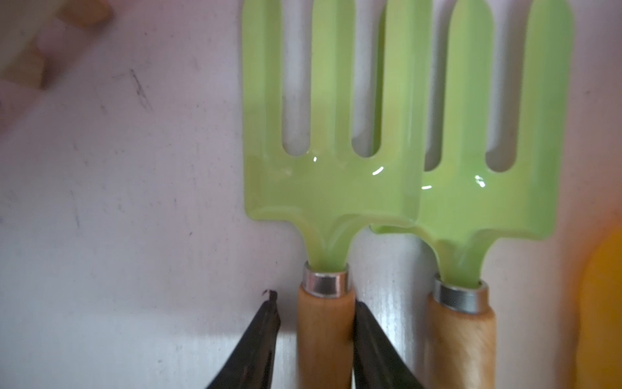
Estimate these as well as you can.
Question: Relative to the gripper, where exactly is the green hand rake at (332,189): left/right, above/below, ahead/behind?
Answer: right: 8 millimeters, up: 52 millimeters, forward: 10 millimeters

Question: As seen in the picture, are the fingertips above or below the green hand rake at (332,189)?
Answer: below

